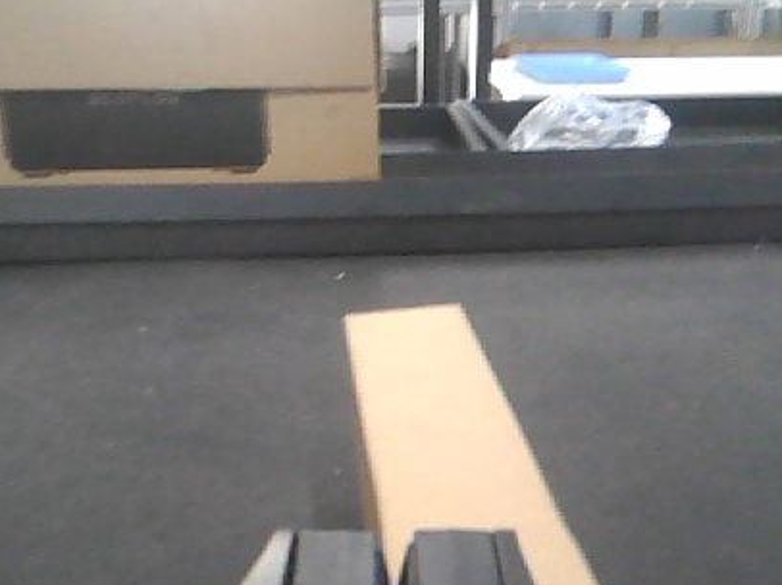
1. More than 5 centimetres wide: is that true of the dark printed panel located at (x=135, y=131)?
yes
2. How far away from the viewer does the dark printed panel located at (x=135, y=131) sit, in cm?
90.6 centimetres
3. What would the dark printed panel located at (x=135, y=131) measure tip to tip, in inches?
9.5 inches
